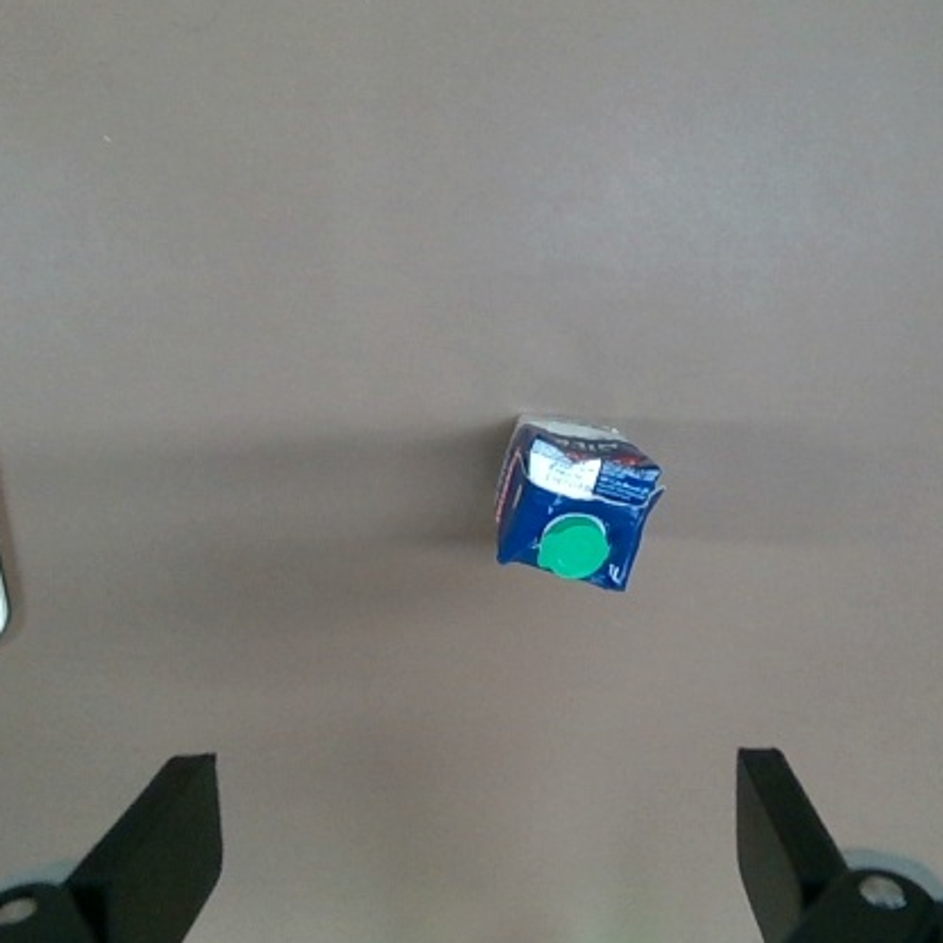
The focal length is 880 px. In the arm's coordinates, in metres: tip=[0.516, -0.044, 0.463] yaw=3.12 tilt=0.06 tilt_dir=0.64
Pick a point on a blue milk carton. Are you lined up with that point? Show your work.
Blue milk carton: pixel (579, 493)
Spot straight below the gripper: (532, 488)
Offset right in the picture: about 0.023 m
Offset up in the picture: about -0.002 m
Picture right, in the arm's axes = (cos(yaw), sin(yaw)) = (cos(3.12), sin(3.12)) = (-1.000, 0.022)
Picture up, in the arm's axes = (-sin(yaw), cos(yaw)) = (-0.022, -1.000)
Move = offset right * picture right + offset up * picture up = 0.023 * (-1.000, 0.022) + (-0.002) * (-0.022, -1.000) = (-0.023, 0.003) m
Target = tip + move = (0.516, -0.044) + (-0.023, 0.003) = (0.493, -0.041) m
Length of the move = sqrt((-0.023)^2 + 0.003^2) = 0.023 m
Lined up (within 0.02 m)? 0.023 >= 0.02, so no
